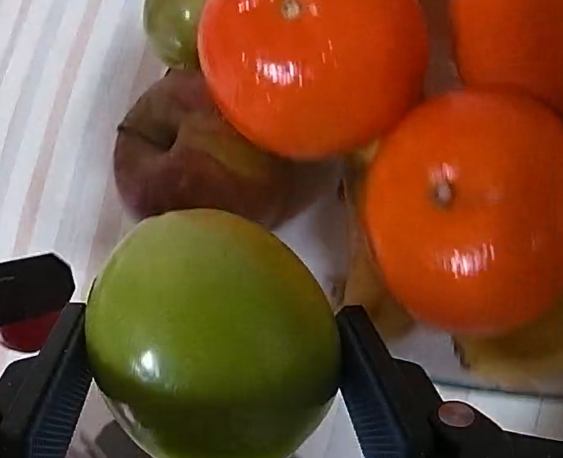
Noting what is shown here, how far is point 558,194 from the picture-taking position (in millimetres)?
100

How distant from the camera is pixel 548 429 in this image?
0.160 metres

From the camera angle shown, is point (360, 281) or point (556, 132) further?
point (360, 281)

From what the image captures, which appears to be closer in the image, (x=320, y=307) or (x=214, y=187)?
(x=320, y=307)

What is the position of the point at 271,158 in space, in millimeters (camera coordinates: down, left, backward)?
(-22, 3, -160)

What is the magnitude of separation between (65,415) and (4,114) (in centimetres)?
28.0

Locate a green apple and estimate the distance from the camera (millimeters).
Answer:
(212, 341), 88 millimeters

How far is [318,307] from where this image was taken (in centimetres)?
10.2

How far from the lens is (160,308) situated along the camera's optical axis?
0.091 m

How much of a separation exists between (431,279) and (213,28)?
83 millimetres

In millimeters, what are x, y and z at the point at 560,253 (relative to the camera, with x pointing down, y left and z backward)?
(7, -64, -103)

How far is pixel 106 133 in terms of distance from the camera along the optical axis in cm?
26.0

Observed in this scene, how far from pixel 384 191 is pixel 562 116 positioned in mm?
54

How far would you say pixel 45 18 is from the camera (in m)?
0.305

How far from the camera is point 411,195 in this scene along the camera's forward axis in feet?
0.371

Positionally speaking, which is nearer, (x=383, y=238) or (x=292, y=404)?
(x=292, y=404)

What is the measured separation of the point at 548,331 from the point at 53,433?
12.7 centimetres

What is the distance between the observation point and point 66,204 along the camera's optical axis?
26.0cm
